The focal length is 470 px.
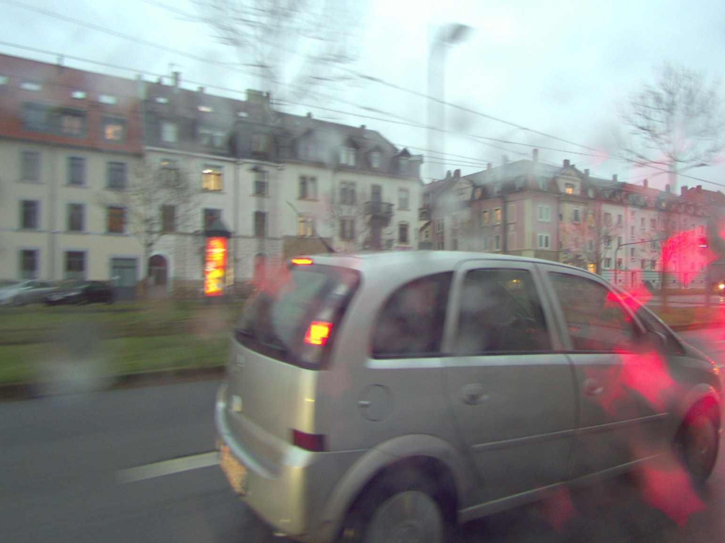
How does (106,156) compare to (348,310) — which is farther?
(106,156)

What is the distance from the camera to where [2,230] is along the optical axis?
32.2m

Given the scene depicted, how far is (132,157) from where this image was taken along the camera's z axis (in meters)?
36.1

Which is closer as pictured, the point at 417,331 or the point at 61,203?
the point at 417,331

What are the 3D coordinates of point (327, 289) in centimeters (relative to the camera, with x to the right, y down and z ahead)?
(-16, 8, 212)

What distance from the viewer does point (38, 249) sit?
109 ft

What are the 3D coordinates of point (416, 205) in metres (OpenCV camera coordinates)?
(5.90, -6.80, 50.01)

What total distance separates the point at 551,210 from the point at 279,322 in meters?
64.0

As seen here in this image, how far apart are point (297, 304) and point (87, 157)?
128 feet

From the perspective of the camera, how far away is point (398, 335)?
2.30 meters

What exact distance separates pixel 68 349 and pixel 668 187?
1719 centimetres

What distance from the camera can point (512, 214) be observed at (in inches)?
2349

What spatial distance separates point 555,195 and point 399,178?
965 inches

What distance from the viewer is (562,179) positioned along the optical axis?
61.4m

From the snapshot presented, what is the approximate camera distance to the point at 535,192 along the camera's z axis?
2313 inches

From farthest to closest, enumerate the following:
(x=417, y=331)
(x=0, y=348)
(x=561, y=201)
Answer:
(x=561, y=201) → (x=0, y=348) → (x=417, y=331)

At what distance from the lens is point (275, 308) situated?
1988mm

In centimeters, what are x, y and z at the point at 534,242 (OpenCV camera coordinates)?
(2173, -354, 5841)

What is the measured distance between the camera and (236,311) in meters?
1.91

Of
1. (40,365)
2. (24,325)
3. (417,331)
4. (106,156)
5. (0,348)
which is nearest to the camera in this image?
(417,331)

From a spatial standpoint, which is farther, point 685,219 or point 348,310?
point 685,219

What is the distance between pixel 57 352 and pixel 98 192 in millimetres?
31947

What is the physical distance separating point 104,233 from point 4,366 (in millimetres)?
32310
